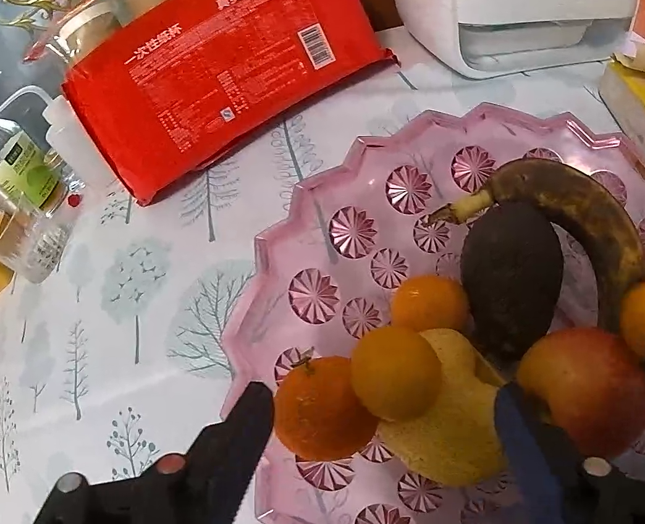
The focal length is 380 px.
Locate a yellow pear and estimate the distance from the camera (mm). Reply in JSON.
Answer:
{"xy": [446, 429], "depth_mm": 128}

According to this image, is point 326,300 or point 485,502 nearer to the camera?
point 485,502

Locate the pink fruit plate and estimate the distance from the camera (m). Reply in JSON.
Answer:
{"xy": [320, 217], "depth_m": 0.207}

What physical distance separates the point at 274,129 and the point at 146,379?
254 mm

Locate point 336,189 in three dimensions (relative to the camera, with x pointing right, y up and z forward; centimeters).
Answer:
(0.7, 4.0, 21.0)

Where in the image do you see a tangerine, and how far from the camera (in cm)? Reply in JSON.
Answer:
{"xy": [320, 409], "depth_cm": 13.1}

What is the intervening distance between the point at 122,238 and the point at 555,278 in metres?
0.369

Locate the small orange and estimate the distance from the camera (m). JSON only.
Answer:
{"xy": [395, 371], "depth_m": 0.118}

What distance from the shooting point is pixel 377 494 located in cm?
14.7

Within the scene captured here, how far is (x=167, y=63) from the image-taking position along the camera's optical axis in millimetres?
272

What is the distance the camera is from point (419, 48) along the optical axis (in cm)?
37.7

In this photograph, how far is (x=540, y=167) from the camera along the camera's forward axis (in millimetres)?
181

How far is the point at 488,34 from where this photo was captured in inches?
11.02

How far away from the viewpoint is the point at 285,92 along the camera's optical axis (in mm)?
325

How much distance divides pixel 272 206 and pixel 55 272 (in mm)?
284

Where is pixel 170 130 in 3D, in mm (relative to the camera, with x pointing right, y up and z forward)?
(-136, 117, 304)

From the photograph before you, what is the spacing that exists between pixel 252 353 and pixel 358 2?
33.5 cm

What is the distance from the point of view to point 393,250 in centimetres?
21.9

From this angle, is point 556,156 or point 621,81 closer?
point 556,156

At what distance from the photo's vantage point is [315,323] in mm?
195

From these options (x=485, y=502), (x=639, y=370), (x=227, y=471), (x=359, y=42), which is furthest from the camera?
(x=359, y=42)
